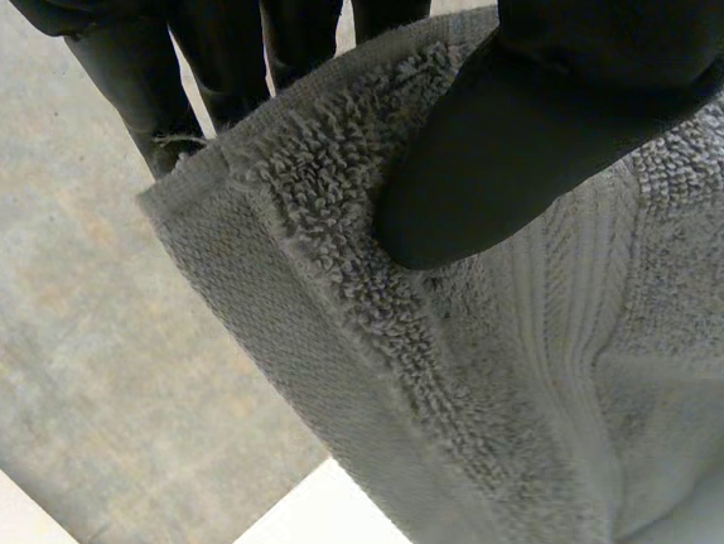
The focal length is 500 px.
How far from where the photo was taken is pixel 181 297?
2.167 feet

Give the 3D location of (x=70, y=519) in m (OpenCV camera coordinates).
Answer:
(-0.374, 0.317, 0.629)

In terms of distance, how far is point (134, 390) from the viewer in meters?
0.65

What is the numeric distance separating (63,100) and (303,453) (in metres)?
0.56

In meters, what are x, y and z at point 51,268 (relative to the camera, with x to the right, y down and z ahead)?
(-0.384, -0.005, 0.614)

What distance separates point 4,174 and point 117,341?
0.780ft

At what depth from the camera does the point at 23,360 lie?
61.0cm

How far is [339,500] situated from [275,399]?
0.17 metres

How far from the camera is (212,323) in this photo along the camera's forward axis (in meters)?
0.68

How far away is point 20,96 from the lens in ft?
1.95

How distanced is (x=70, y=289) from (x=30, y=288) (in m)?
0.04

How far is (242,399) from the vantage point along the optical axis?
0.69 m

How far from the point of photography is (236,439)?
2.259 feet

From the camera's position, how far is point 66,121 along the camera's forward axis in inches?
24.07

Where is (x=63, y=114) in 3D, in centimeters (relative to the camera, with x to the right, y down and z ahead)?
(-36.4, -19.2, 61.0)

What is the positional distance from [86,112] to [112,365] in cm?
31.8

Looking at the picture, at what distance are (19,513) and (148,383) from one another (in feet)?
0.65

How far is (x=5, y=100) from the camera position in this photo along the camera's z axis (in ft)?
1.94
